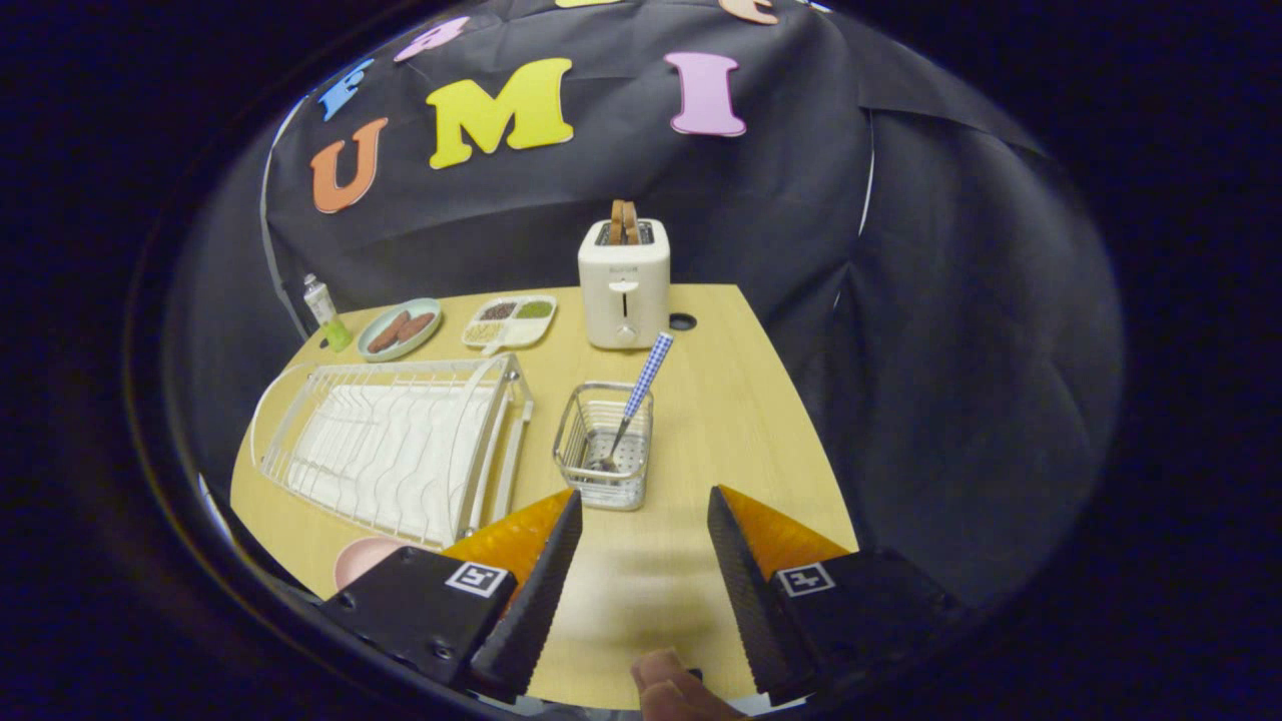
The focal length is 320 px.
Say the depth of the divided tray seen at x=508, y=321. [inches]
21.1 inches.
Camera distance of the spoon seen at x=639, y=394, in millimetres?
287 millimetres.
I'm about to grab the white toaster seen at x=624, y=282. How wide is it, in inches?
4.6 inches.
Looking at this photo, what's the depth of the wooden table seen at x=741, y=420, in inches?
14.6 inches.
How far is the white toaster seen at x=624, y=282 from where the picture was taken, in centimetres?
39.7 centimetres.
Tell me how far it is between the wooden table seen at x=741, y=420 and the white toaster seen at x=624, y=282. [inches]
9.5 inches.
